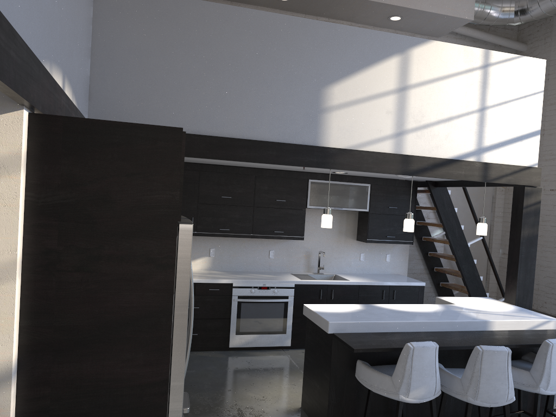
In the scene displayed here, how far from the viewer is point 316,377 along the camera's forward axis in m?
4.11

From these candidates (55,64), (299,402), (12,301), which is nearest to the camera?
(12,301)

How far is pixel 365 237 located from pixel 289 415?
309 cm

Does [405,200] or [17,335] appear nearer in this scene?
[17,335]

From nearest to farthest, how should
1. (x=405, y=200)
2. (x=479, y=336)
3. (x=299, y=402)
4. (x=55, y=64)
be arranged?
(x=55, y=64)
(x=479, y=336)
(x=299, y=402)
(x=405, y=200)

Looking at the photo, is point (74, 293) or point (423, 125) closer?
point (74, 293)

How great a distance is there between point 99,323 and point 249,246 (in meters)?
4.54

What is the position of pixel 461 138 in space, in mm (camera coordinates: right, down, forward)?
(1796, -760, 4706)

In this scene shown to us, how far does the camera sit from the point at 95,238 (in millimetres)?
2027

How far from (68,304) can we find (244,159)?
2337 mm

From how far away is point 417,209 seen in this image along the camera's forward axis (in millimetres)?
7607

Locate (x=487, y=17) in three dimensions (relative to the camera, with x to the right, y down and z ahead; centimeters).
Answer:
(314, -297, 719)

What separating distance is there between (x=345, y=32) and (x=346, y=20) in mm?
3144

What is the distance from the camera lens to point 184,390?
4655 millimetres

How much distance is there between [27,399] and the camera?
6.52 feet

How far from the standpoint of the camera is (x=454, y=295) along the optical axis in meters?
8.05

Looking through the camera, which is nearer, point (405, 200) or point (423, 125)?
point (423, 125)

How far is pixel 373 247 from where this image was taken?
7078 mm

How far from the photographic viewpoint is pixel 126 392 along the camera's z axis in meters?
2.09

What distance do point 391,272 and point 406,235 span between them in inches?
26.7

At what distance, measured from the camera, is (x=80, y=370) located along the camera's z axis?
80.3 inches

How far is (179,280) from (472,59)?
3.90 m

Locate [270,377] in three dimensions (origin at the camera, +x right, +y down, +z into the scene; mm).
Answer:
(-78, 1720, 5137)
